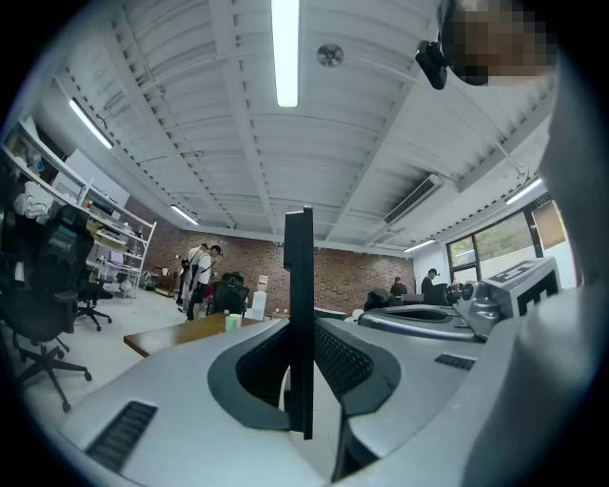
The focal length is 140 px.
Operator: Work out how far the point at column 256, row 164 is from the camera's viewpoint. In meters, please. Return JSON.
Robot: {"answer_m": 2.02}
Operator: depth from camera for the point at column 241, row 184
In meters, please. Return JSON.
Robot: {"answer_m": 2.59}
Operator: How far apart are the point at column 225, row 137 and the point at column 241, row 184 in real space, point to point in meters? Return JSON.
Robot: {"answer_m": 1.00}
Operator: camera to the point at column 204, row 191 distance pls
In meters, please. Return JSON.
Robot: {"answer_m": 2.80}
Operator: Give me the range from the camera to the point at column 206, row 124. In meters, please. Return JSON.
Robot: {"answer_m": 1.45}
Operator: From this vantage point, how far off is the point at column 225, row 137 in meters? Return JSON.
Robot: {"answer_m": 1.68}
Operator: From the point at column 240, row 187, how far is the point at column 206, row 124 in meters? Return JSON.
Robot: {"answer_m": 1.37}
